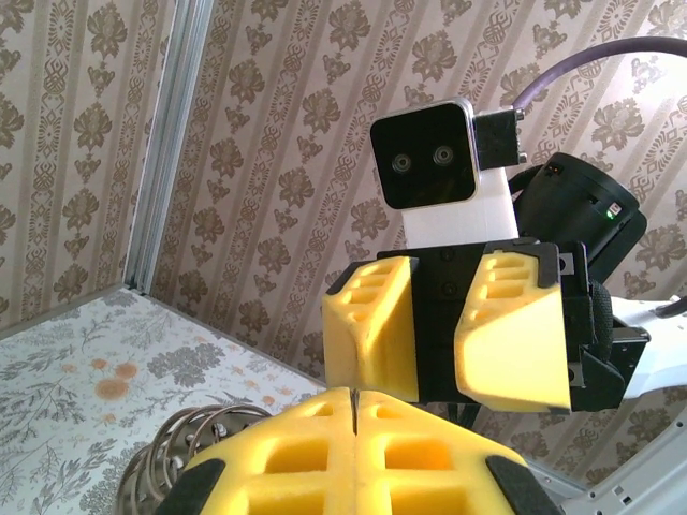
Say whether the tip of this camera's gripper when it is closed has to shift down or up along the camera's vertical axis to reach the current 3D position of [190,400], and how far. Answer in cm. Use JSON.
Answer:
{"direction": "down", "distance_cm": 17.1}

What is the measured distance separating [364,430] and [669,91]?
71.1cm

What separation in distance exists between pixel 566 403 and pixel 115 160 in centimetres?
75.9

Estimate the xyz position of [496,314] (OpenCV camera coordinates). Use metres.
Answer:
(0.039, 0.015, 0.108)

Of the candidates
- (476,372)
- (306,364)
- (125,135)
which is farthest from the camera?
(306,364)

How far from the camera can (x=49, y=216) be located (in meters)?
0.616

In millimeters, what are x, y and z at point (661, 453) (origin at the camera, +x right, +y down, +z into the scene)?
(300, 186, 395)

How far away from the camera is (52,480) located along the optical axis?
436 millimetres

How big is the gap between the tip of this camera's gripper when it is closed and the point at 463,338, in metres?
0.032

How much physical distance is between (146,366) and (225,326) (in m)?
0.231

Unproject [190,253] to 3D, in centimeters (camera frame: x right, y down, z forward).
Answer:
(-31.1, -0.9, 82.8)

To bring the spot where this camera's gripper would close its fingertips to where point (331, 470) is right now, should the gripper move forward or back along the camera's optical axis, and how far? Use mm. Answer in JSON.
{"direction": "back", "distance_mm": 32}

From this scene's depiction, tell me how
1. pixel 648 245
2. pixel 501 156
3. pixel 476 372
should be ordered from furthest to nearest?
pixel 648 245, pixel 501 156, pixel 476 372

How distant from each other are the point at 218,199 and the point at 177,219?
0.338ft

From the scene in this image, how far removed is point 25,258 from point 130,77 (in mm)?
315

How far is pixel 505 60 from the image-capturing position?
1.990 feet

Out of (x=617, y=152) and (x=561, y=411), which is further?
(x=617, y=152)

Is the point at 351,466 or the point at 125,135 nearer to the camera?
the point at 351,466

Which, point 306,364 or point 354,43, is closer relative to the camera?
point 354,43

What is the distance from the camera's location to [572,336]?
0.534ft

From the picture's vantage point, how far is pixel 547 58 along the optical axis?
23.35 inches

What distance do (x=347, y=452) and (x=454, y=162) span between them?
0.140m

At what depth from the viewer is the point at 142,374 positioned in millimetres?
613

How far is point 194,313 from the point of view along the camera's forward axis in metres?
0.864

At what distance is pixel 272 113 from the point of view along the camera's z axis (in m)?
0.713

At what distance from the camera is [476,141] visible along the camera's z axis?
173mm

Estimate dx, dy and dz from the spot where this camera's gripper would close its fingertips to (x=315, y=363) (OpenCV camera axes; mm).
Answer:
(-65, 171, 724)
